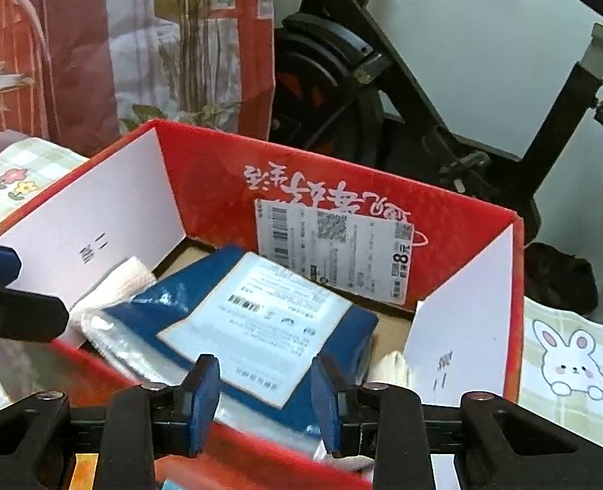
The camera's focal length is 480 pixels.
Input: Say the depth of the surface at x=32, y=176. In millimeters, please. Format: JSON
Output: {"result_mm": 538}
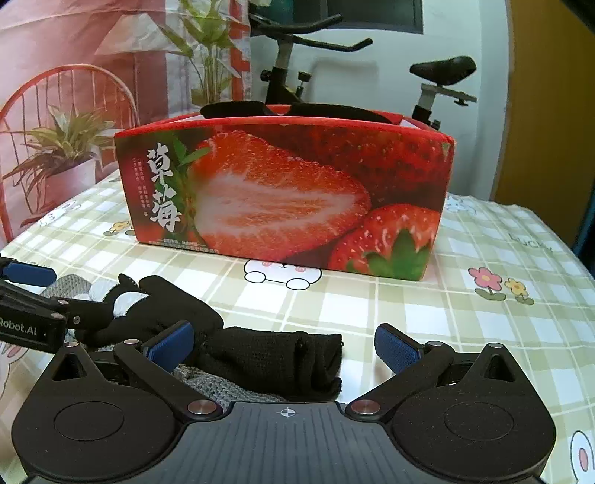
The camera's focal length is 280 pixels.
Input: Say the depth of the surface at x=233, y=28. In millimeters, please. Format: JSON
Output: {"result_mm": 719}
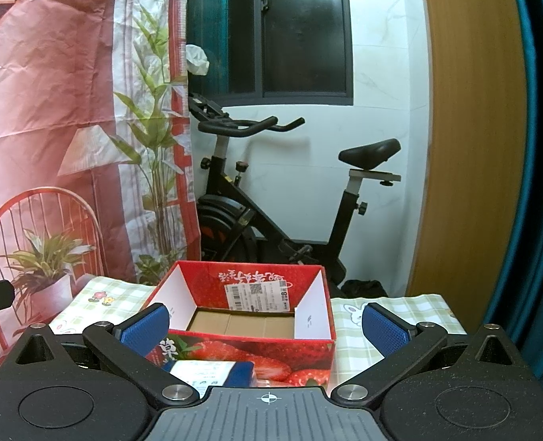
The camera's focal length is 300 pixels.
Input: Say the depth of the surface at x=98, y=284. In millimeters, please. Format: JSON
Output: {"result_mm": 725}
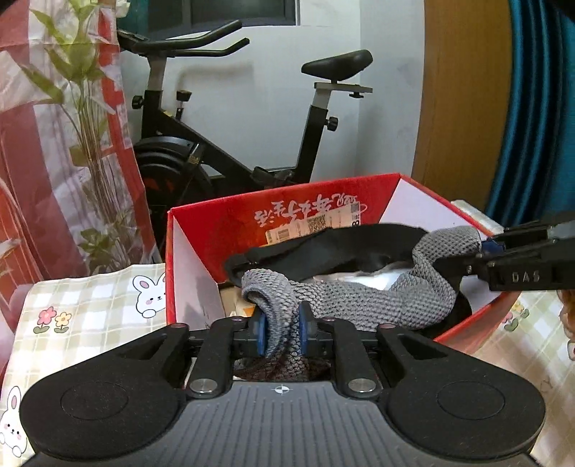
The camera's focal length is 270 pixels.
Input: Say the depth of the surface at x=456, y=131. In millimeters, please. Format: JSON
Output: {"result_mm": 573}
